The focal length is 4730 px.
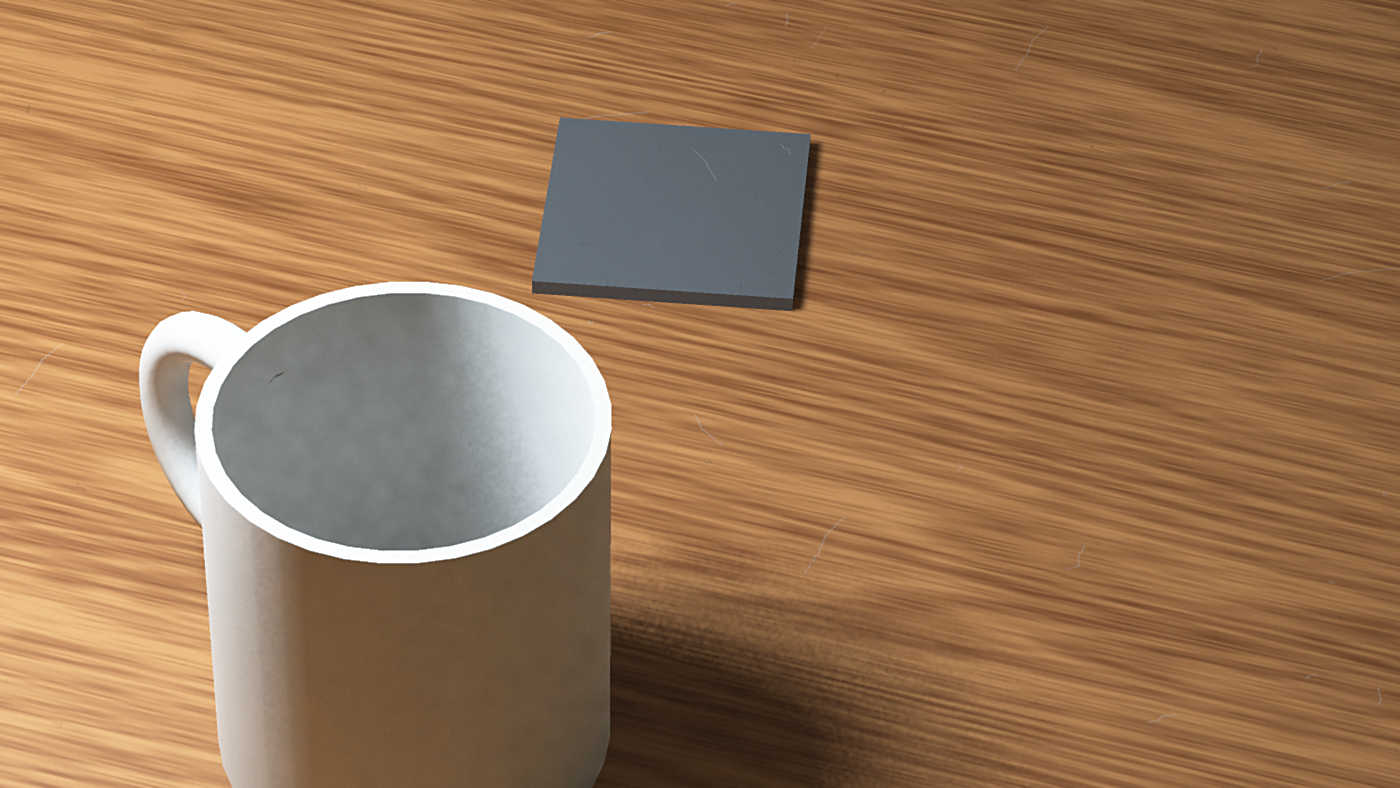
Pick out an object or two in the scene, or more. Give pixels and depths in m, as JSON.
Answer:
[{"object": "tile", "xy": [673, 214], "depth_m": 1.061}]

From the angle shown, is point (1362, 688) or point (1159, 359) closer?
point (1362, 688)

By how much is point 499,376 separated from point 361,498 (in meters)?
0.05

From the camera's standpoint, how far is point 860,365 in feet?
3.38

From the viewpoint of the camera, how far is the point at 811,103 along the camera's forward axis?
1.10 metres

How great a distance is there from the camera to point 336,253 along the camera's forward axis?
3.461 feet

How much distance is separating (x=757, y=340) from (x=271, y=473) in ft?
0.47

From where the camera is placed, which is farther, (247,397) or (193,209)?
(193,209)

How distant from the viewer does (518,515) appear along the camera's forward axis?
0.95m

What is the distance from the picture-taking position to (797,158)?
1077 millimetres

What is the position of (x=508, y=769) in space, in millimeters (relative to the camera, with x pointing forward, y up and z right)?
(907, -72, -37)

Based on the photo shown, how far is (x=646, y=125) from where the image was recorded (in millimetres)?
1085

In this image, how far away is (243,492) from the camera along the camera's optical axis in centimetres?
92.4

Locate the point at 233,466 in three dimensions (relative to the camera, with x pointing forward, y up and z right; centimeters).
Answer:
(91.5, -1.4, -9.0)

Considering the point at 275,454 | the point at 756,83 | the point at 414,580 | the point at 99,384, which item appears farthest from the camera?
the point at 756,83

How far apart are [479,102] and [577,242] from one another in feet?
0.19

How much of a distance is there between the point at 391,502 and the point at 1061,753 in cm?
14.4

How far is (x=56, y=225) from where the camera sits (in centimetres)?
106.1
